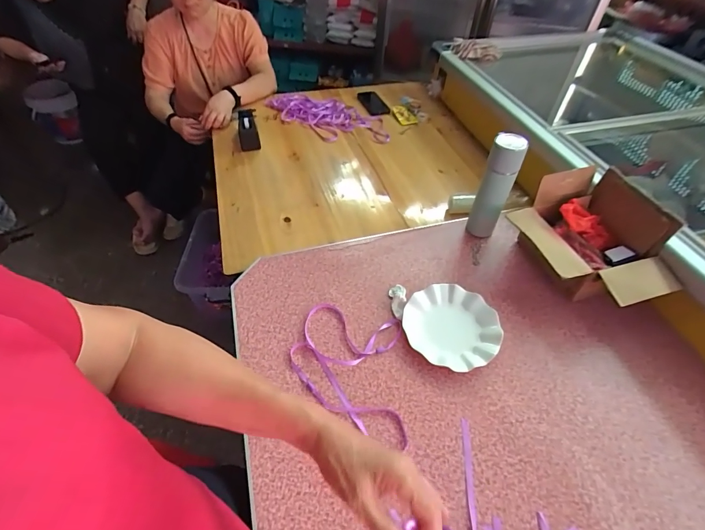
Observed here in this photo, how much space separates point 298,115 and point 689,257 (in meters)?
1.16

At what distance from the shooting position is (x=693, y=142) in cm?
154.3

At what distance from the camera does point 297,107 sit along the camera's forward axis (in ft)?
4.37

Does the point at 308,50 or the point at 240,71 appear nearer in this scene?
the point at 240,71

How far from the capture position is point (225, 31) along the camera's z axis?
57.41 inches

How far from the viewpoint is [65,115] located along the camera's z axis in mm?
2189

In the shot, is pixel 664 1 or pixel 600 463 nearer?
pixel 600 463

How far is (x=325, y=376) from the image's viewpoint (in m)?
0.66

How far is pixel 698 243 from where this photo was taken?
0.66m

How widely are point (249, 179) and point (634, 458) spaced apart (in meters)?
1.09

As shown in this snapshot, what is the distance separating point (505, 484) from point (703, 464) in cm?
31.8

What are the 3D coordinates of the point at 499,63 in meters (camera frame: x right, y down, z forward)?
(0.542, -0.740, 1.349)

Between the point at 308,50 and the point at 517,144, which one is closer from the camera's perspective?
the point at 517,144

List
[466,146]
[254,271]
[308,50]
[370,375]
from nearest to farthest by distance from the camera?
[370,375] < [254,271] < [466,146] < [308,50]

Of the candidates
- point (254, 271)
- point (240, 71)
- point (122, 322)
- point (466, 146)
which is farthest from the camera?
point (240, 71)

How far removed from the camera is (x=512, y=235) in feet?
2.96

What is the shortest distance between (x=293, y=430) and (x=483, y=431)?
0.39 meters

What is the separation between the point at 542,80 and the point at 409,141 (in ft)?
2.56

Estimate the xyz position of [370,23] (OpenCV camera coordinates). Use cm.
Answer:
(10.9, -144.2, 218.8)

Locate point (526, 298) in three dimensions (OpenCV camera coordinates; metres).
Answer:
(0.366, 0.070, 0.769)

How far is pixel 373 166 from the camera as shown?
113.6 cm

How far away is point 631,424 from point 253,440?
622 mm

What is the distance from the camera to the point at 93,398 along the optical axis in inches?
8.49
